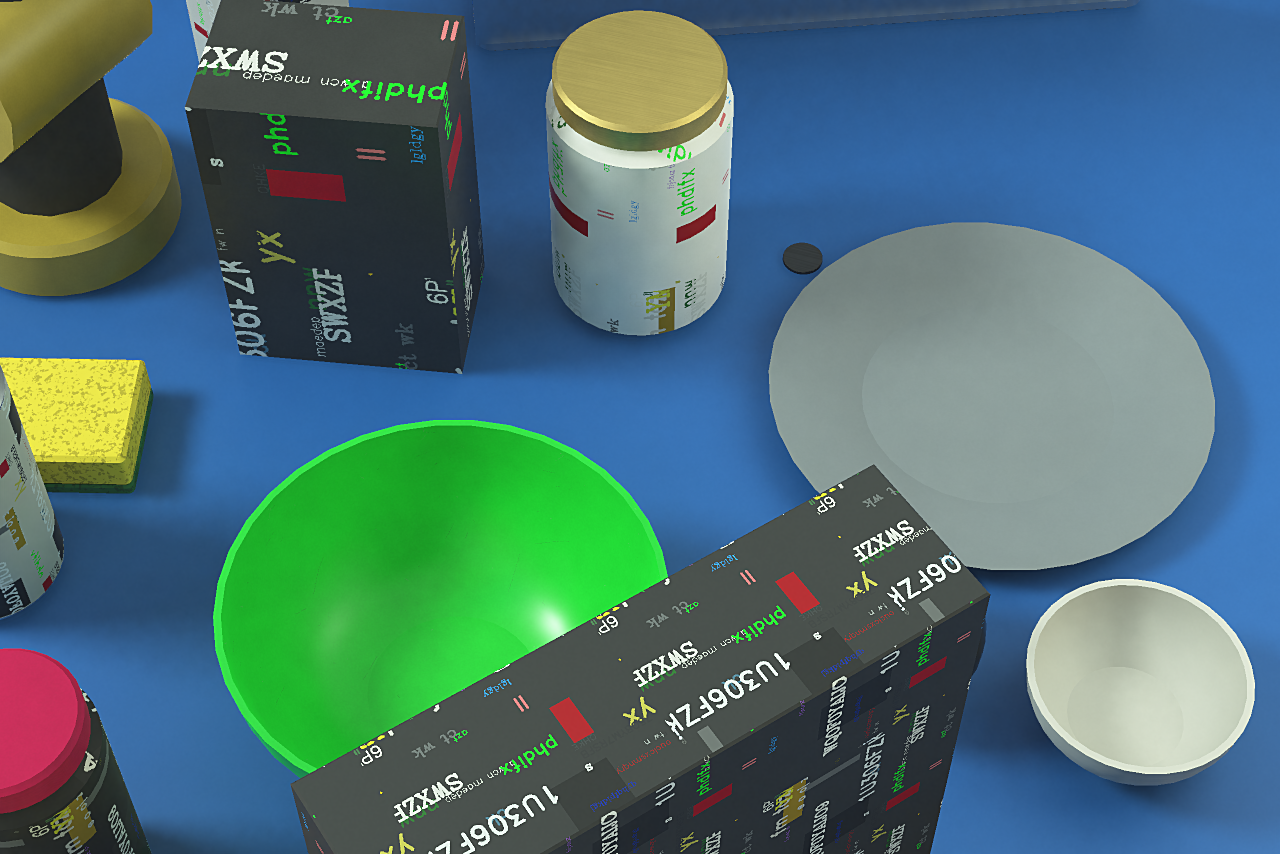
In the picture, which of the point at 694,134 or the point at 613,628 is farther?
the point at 694,134

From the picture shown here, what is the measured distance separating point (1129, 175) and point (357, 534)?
438 mm

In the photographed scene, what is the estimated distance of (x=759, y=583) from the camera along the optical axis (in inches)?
24.58

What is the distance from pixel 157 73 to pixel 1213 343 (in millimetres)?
552

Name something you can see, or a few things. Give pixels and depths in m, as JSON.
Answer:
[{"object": "plate", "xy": [996, 390], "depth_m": 1.014}, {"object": "box", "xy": [341, 181], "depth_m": 0.929}]

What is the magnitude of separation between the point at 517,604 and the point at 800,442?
0.486 feet

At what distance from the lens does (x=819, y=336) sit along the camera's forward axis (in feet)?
3.357

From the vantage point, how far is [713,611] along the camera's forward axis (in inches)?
24.35

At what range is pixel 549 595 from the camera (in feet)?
3.066

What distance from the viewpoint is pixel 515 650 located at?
0.929 metres

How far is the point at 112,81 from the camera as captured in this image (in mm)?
1143

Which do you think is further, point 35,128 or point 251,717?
point 35,128

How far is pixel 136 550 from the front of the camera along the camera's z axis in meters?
0.964

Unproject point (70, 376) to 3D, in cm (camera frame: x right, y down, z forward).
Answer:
(-25.6, -2.3, 99.0)

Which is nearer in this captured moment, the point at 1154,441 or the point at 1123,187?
the point at 1154,441

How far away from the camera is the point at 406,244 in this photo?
0.956m

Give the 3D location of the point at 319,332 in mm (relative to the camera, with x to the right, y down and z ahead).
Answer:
(-147, -43, 1011)

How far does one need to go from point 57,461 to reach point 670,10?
1.284 feet
